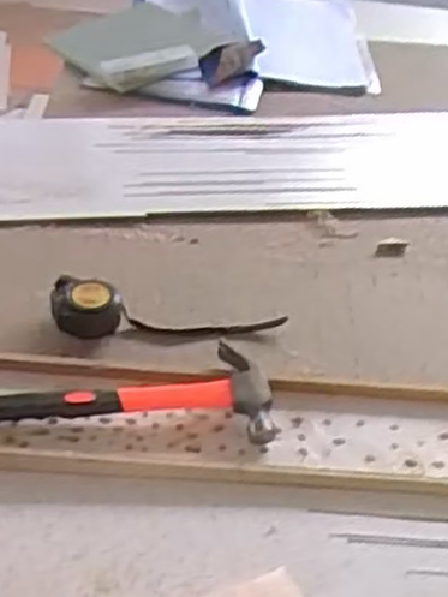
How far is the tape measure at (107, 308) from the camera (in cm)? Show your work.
Edges: (51, 291), (284, 324)
Actual span ≈ 22.2 cm
Span in the image = √((284 - 51)² + (324 - 291)²) = 235 px
Focal length ≈ 940 px
Distance from the camera = focal length · actual span / span in the image = 940 · 22.2 / 235 = 88.8 cm
